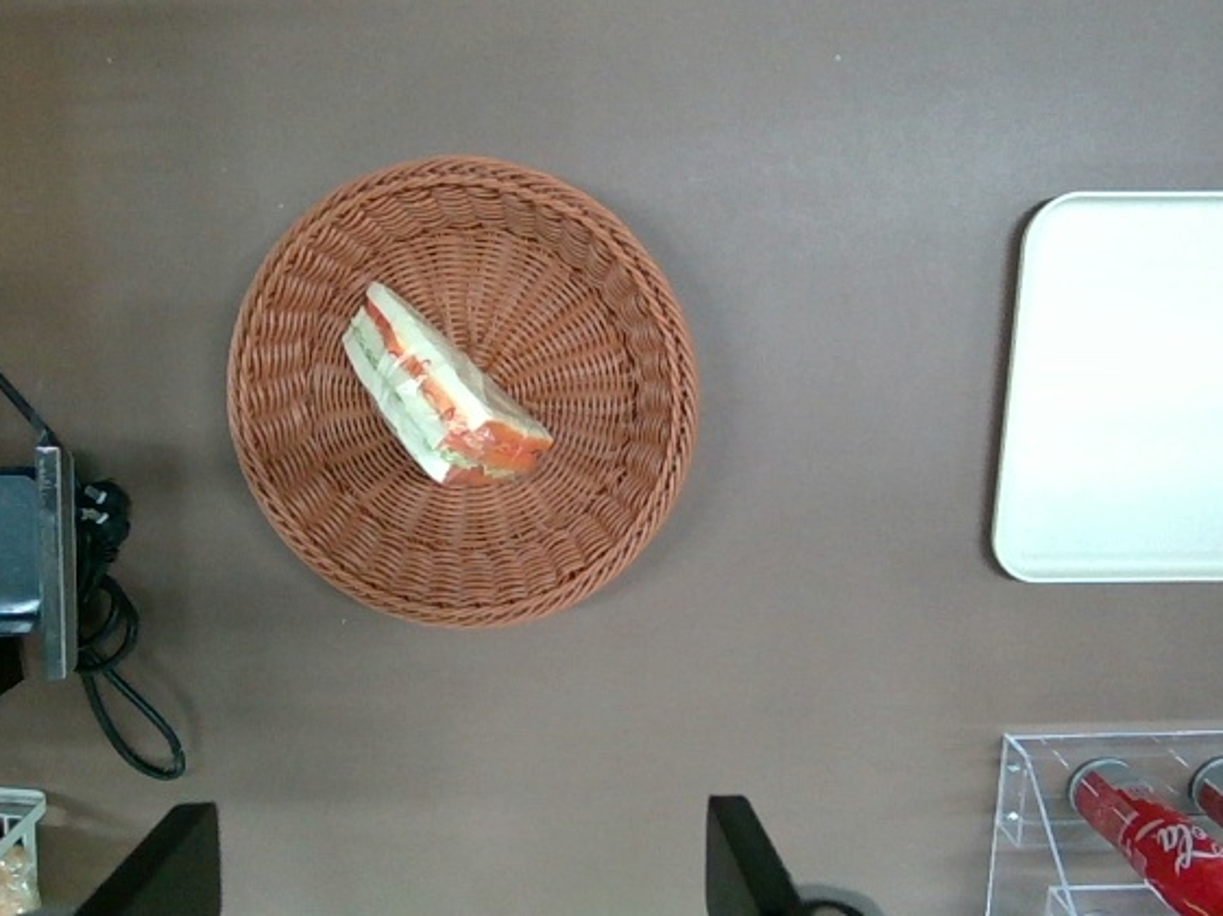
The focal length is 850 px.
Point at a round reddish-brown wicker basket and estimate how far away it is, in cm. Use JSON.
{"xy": [604, 267], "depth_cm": 52.6}
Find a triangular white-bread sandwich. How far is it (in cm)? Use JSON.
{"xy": [441, 389], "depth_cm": 46.7}
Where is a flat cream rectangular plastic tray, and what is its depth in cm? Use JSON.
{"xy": [1147, 376], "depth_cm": 57.4}
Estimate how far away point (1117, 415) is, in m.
0.58
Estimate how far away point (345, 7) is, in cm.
52.8
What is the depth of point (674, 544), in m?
0.60
